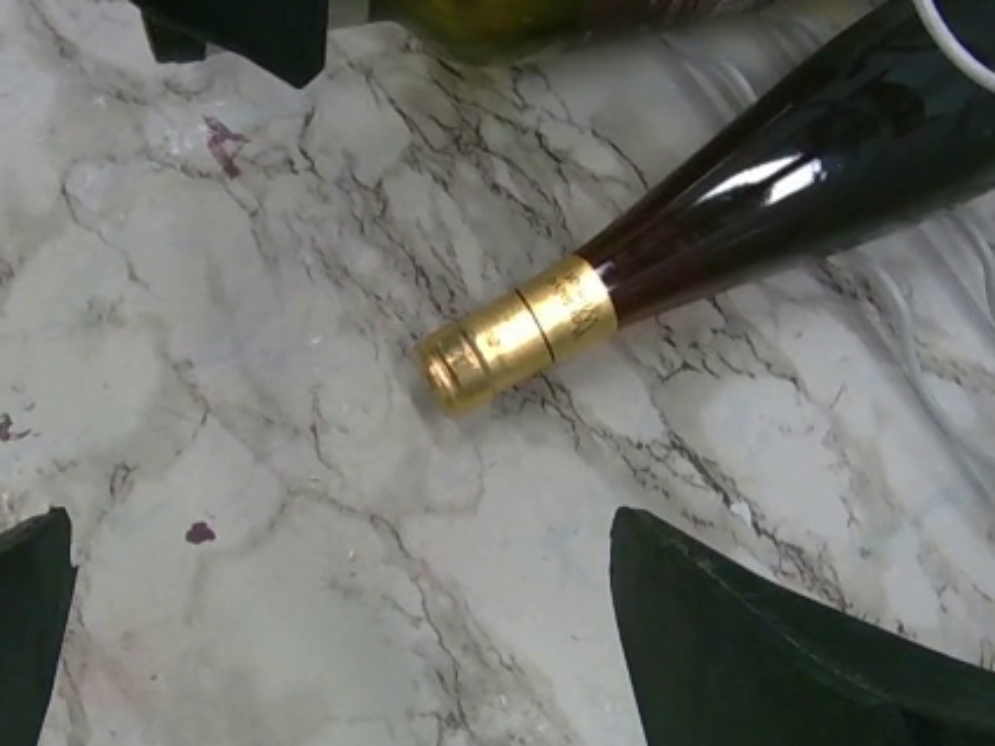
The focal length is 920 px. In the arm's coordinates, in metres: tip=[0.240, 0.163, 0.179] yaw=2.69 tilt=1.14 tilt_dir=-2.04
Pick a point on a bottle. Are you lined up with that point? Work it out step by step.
Bottle: pixel (874, 137)
Going straight down, the gripper lands at: (335, 608)
Gap right in the image ≈ 0.169 m
Gap up in the image ≈ 0.140 m
Image right, in the arm's axes = (cos(yaw), sin(yaw)) = (cos(2.69), sin(2.69)) = (-0.900, 0.436)
Image up, in the arm's axes = (-sin(yaw), cos(yaw)) = (-0.436, -0.900)
Move = gap right × image right + gap up × image up = 0.169 × (-0.900, 0.436) + 0.140 × (-0.436, -0.900) = (-0.213, -0.052) m
Target = tip + move = (0.240, 0.163) + (-0.213, -0.052) = (0.027, 0.111) m
Distance to move = √((-0.213)² + (-0.052)²) = 0.219 m
Lined up (within 0.02 m)? 0.219 ≥ 0.02, so no
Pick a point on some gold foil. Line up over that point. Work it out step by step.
Gold foil: pixel (562, 313)
Going straight down, the gripper lands at: (335, 608)
Gap right in the image ≈ 0.071 m
Gap up in the image ≈ 0.089 m
Image right, in the arm's axes = (cos(yaw), sin(yaw)) = (cos(2.69), sin(2.69)) = (-0.900, 0.436)
Image up, in the arm's axes = (-sin(yaw), cos(yaw)) = (-0.436, -0.900)
Move = gap right × image right + gap up × image up = 0.071 × (-0.900, 0.436) + 0.089 × (-0.436, -0.900) = (-0.103, -0.049) m
Target = tip + move = (0.240, 0.163) + (-0.103, -0.049) = (0.137, 0.114) m
Distance to move = √((-0.103)² + (-0.049)²) = 0.114 m
Lined up before moving (within 0.02 m)? 0.114 ≥ 0.02, so no
